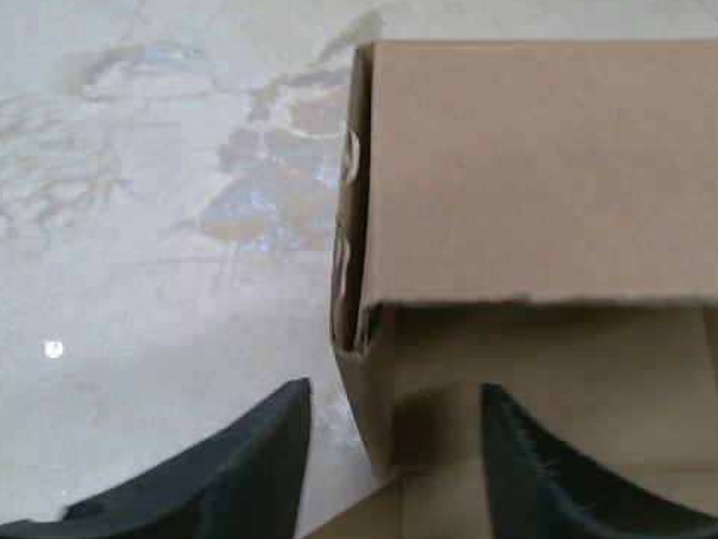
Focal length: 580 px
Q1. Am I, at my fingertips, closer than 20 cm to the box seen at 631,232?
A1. Yes.

